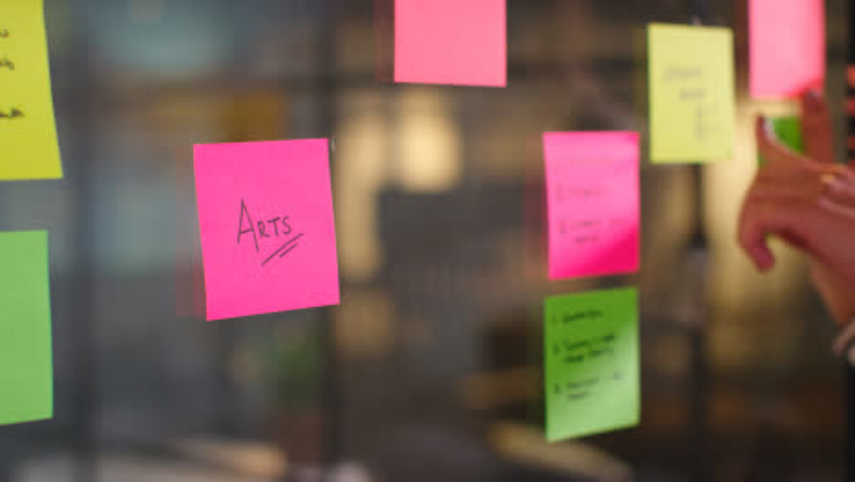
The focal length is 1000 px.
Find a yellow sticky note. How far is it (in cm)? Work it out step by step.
Location: (691, 94)
Edge pixels: (689, 26), (693, 161)
Apparent span = sqrt((693 - 689)^2 + (161 - 26)^2) = 135 px
Real span: about 7.4 cm
Depth = focal length * real span / apparent span = 1000 * 7.4 / 135 = 54.8 cm
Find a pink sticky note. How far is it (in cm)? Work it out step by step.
Location: (265, 227)
Edge pixels: (260, 143), (273, 311)
Apparent span = sqrt((273 - 260)^2 + (311 - 143)^2) = 169 px
Real span: about 7.6 cm
Depth = focal length * real span / apparent span = 1000 * 7.6 / 169 = 45.0 cm
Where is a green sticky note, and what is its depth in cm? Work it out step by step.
Location: (591, 362)
Edge pixels: (583, 435), (596, 293)
Apparent span = sqrt((596 - 583)^2 + (435 - 293)^2) = 143 px
Real span: about 7.7 cm
Depth = focal length * real span / apparent span = 1000 * 7.7 / 143 = 53.8 cm
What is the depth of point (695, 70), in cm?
55.1
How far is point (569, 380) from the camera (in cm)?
53.3
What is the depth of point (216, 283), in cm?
44.6
